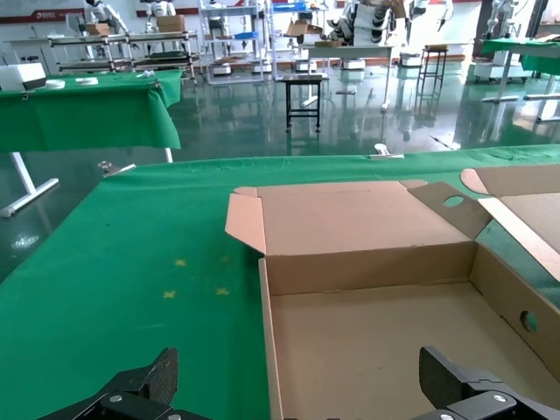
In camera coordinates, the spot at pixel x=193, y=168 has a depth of 0.8 m.
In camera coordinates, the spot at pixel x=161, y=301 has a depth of 0.4 m.
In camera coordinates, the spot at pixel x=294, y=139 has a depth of 3.1 m.
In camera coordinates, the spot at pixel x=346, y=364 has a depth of 0.3 m.
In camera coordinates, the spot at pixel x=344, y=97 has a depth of 4.3 m.
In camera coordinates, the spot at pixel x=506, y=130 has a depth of 3.1 m.
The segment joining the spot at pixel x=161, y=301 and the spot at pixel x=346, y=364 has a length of 0.2 m.
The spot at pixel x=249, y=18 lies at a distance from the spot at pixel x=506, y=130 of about 3.6 m.
